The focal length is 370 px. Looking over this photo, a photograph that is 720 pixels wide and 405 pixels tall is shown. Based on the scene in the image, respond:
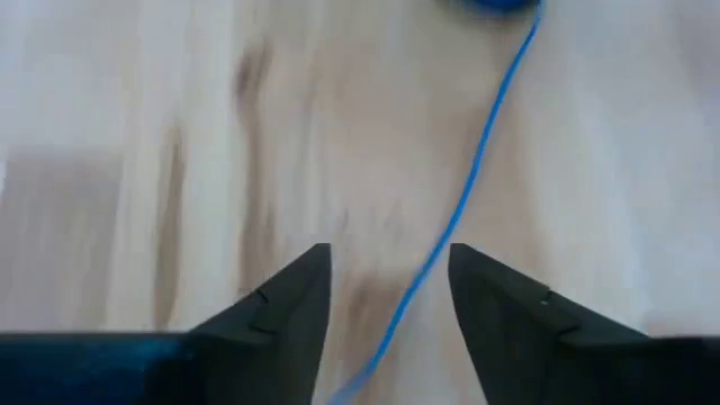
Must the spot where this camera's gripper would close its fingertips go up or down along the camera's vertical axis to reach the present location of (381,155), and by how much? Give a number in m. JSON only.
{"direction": "up", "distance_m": 0.039}

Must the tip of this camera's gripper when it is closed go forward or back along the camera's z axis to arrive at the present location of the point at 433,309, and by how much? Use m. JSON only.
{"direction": "forward", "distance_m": 0.040}

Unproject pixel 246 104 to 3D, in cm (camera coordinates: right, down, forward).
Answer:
(-4.8, -4.2, 15.6)

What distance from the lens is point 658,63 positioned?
182 millimetres

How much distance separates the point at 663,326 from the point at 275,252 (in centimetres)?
17.1

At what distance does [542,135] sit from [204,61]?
157 mm

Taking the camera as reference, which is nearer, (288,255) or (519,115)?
(288,255)

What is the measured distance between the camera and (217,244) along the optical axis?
145 millimetres

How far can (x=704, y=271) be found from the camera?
16.5cm

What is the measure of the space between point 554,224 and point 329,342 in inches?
4.34

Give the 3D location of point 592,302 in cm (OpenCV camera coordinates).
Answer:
(10.2, 4.4, 15.6)

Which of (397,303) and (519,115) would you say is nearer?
(397,303)

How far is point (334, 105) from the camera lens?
0.526ft

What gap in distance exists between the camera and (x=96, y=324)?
13.5 cm

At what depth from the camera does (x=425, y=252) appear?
15.3 cm

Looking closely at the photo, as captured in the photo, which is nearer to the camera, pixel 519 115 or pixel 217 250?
pixel 217 250

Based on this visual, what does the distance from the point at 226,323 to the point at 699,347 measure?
6.2cm

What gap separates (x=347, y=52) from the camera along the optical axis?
165 mm

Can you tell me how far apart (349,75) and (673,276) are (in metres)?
0.17

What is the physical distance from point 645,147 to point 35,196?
0.27 metres

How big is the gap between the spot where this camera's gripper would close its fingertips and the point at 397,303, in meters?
0.05

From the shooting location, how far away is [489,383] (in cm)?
8.1

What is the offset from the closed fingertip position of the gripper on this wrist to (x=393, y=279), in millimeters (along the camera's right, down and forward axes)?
(4, 13, 41)

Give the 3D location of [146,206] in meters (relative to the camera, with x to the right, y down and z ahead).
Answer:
(-0.085, 0.002, 0.145)

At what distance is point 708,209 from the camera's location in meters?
0.17
